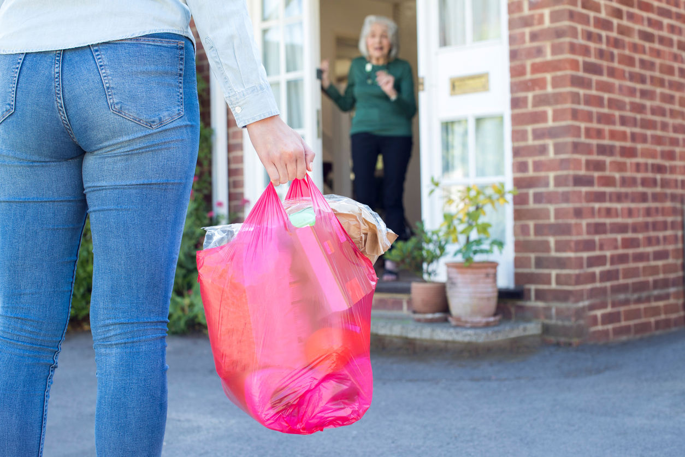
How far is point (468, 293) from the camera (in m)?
3.896
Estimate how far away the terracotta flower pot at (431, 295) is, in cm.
411.3
